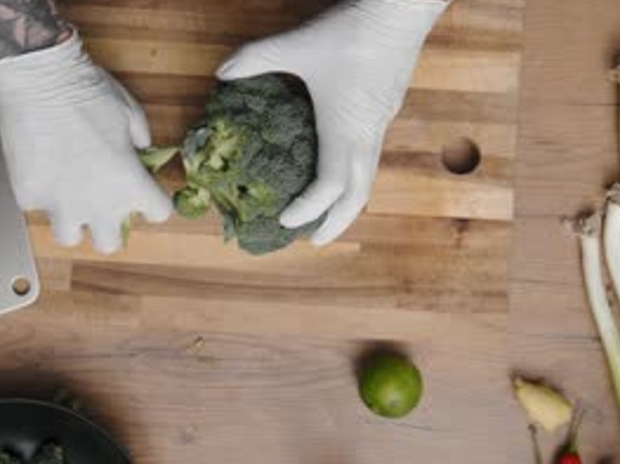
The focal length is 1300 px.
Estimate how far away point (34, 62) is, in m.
0.887
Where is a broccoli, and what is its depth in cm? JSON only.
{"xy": [251, 158], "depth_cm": 87.2}
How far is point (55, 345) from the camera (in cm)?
96.5
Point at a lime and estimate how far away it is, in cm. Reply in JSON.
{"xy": [390, 385], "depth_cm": 92.4}
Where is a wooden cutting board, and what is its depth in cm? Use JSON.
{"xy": [170, 78], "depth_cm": 95.7}
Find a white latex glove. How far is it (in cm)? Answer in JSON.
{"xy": [347, 90], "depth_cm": 92.3}
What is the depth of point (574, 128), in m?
0.982
